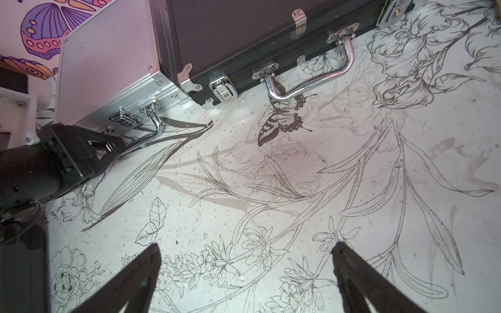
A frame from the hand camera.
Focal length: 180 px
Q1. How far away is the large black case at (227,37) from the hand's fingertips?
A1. About 21.6 centimeters from the large black case at (227,37).

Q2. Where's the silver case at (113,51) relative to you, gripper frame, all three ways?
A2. 21.4 centimeters to the left, 9.9 centimeters up and 25.5 centimeters forward from the fingertips.

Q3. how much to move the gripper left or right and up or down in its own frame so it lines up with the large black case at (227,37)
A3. The sideways and vertical offset from the gripper's axis to the large black case at (227,37) is 2.5 centimeters to the left and 11.0 centimeters up.

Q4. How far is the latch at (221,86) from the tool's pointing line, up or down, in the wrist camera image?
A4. Jog 6.0 centimeters up.

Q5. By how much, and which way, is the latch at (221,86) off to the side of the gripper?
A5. Probably 3.2 centimeters to the left.

